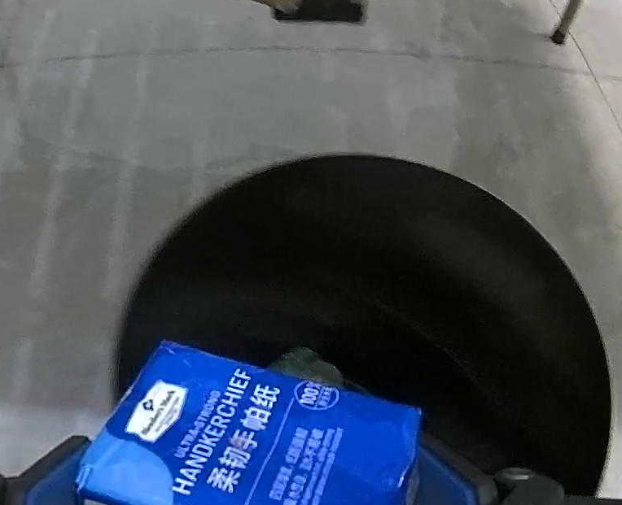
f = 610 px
| extra camera distance the black round bin at (420, 276) compared to the blue handkerchief pack at (258, 471) | 24 cm |
| point (107, 359) range from camera | 51 cm |
| greater camera distance (point (390, 439), point (453, 150)) | Point (453, 150) |
| lens-to-point (98, 128) distance | 64 cm |
| depth order point (4, 170) vs point (444, 89) - farther | Point (444, 89) |
